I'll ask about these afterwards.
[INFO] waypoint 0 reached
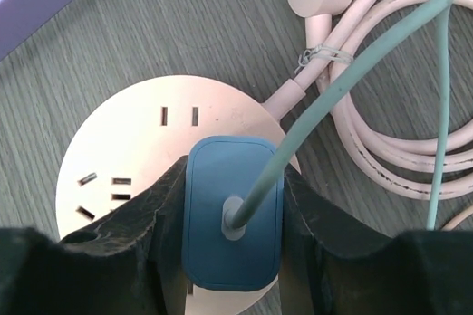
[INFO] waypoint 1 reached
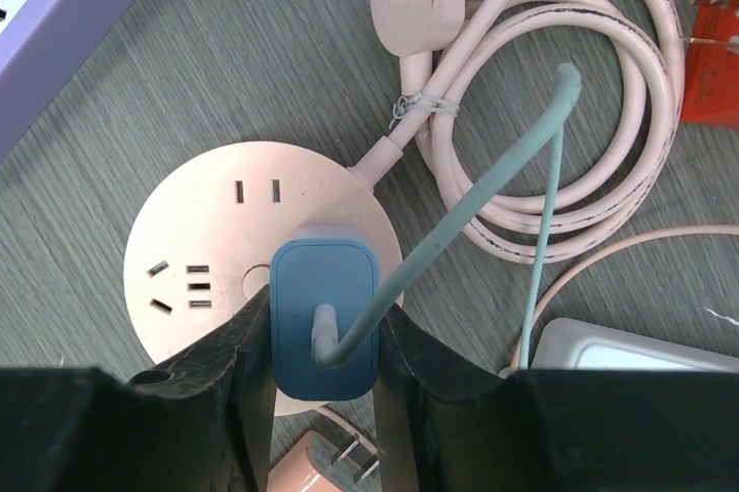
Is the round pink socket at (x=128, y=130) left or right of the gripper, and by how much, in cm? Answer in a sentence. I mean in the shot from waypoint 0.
The arm's lateral step to align the jaws with the round pink socket at (x=128, y=130) is 4.4 cm left.
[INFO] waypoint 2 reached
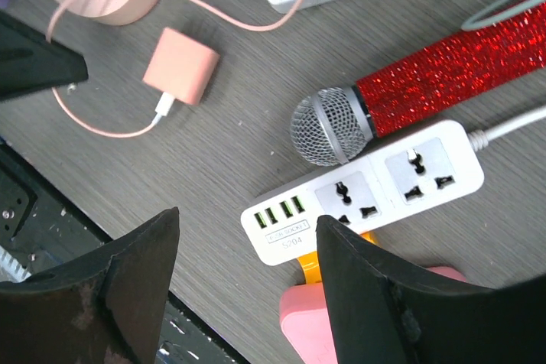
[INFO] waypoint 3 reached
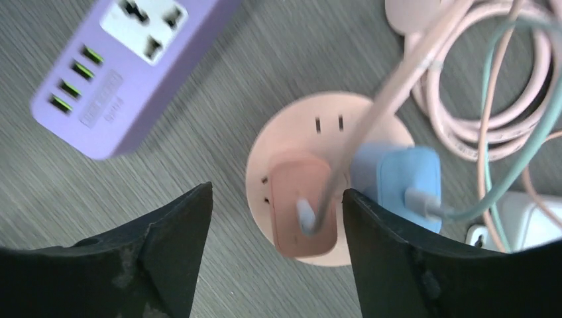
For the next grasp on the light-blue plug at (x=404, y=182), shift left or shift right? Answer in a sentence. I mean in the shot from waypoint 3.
For alignment with the light-blue plug at (x=404, y=182), the direction of travel is right.
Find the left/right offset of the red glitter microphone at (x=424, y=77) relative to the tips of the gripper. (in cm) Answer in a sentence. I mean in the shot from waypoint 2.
The horizontal offset in the image from the tool tip to the red glitter microphone at (x=424, y=77) is 10.1 cm right.
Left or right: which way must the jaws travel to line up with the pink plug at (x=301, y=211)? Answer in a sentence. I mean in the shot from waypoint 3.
In the photo, the pink plug at (x=301, y=211) is found to the right of the gripper.
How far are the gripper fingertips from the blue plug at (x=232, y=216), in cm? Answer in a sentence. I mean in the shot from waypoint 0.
The gap between the jaw tips and the blue plug at (x=232, y=216) is about 4.5 cm.
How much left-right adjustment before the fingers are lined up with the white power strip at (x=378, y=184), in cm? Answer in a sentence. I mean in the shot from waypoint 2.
For the fingers to line up with the white power strip at (x=378, y=184), the hand should shift 8.5 cm right.
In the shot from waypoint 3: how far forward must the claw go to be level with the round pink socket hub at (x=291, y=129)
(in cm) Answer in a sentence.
The approach depth from the fingertips to the round pink socket hub at (x=291, y=129) is about 3.1 cm.
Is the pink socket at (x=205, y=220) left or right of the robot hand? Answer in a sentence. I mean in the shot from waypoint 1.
Measured against the claw, the pink socket at (x=205, y=220) lies left.
